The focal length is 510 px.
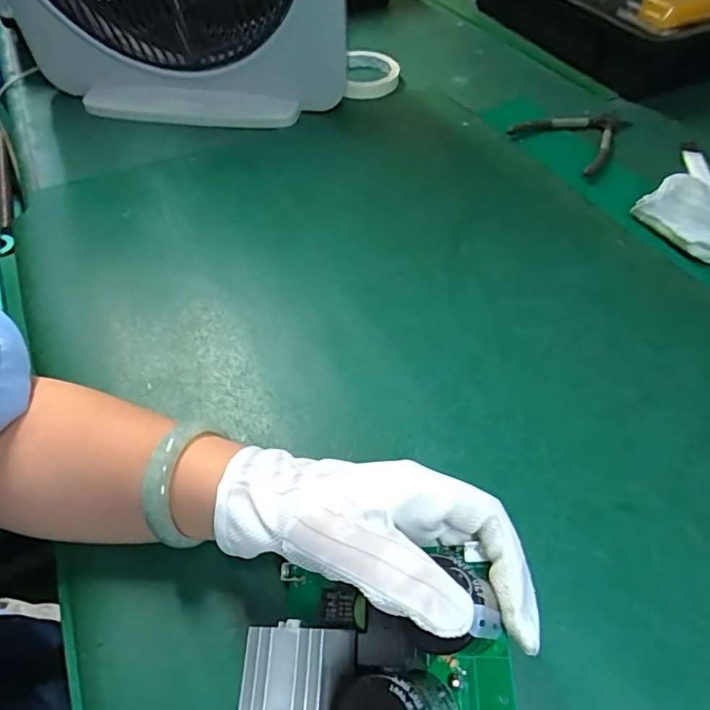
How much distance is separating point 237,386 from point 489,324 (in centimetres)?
20.4

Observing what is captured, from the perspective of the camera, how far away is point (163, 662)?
0.879 ft

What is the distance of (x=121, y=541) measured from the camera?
0.933 ft

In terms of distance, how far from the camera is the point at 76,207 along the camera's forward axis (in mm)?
491

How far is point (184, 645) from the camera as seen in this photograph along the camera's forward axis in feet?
0.898

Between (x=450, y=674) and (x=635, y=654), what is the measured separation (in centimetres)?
11.7

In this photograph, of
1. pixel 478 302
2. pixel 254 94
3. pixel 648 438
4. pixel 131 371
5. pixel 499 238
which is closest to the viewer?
pixel 648 438

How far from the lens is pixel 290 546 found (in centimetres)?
23.2

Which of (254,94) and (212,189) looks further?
(254,94)

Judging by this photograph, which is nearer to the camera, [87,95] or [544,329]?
[544,329]

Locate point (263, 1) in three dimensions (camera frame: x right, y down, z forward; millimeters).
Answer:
(-93, -361, 518)

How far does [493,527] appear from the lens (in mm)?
229

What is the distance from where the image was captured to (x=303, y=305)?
0.438 meters

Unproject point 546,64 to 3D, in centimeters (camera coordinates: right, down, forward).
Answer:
(26.3, -39.8, 69.6)

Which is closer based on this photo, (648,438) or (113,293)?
(648,438)

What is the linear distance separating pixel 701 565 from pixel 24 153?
718 mm

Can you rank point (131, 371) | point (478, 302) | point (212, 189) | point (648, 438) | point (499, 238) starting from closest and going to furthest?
point (648, 438) < point (131, 371) < point (478, 302) < point (499, 238) < point (212, 189)

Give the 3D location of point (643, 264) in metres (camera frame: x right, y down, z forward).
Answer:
(0.261, -0.082, 0.460)

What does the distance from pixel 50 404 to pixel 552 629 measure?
0.310 metres

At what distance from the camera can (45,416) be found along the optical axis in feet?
0.934

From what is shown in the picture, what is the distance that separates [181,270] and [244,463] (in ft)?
0.853

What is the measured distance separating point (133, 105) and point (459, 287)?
1.472ft

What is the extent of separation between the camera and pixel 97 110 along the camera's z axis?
59.8 cm
